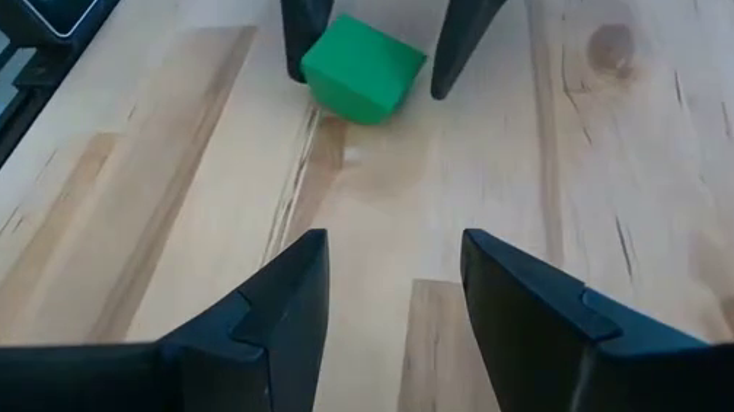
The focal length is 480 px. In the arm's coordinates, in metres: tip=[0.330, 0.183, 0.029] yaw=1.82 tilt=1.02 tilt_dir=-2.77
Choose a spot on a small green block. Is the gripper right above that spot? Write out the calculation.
Small green block: pixel (363, 66)
Going straight down, the gripper lands at: (418, 308)
Gap right in the image ≈ -0.011 m
Gap up in the image ≈ 0.081 m
Image right, in the arm's axes = (cos(yaw), sin(yaw)) = (cos(1.82), sin(1.82)) = (-0.247, 0.969)
Image up, in the arm's axes = (-sin(yaw), cos(yaw)) = (-0.969, -0.247)
Move = gap right × image right + gap up × image up = -0.011 × (-0.247, 0.969) + 0.081 × (-0.969, -0.247) = (-0.076, -0.031) m
Goal = tip + move = (0.330, 0.183) + (-0.076, -0.031) = (0.254, 0.152) m
Distance to move = √((-0.076)² + (-0.031)²) = 0.082 m
Lined up (within 0.02 m)? 0.082 ≥ 0.02, so no
